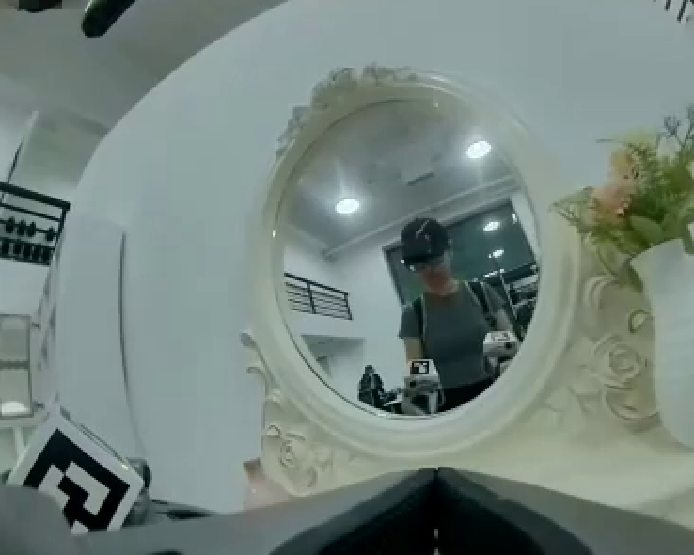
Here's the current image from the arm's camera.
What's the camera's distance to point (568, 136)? 32.0cm.
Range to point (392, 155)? 49.9cm.
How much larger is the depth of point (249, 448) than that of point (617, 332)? 31.5cm.
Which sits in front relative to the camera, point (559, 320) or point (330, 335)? Point (559, 320).
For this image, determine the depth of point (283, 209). 58.7cm.
